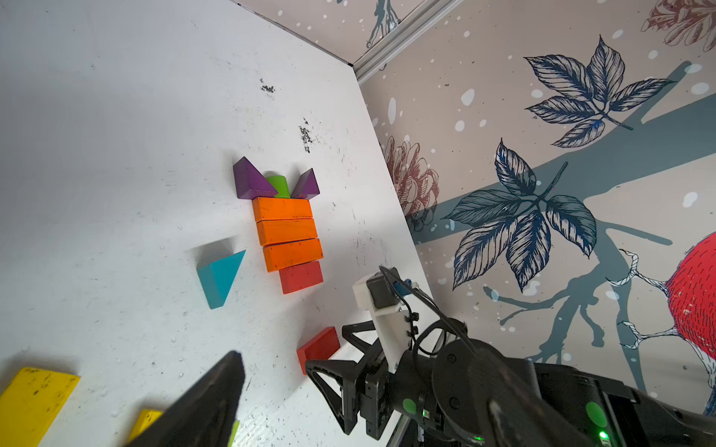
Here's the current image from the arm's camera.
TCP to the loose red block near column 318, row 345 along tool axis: 6.3 inches
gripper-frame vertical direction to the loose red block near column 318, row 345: Down
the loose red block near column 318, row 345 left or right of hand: Left
